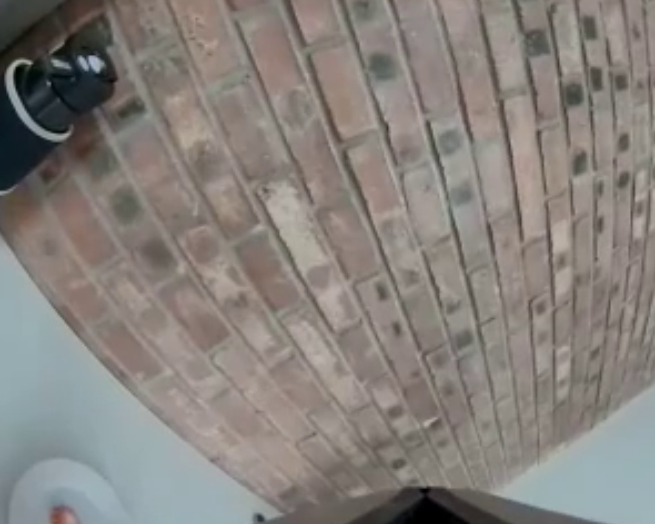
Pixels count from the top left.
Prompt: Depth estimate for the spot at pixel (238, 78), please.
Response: The spot at pixel (238, 78) sits about 38.2cm away.

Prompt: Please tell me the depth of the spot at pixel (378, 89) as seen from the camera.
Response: The spot at pixel (378, 89) sits about 40.3cm away.

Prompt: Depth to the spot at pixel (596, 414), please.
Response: Roughly 77.5cm from the viewpoint.

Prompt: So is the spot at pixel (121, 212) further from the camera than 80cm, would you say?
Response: nope

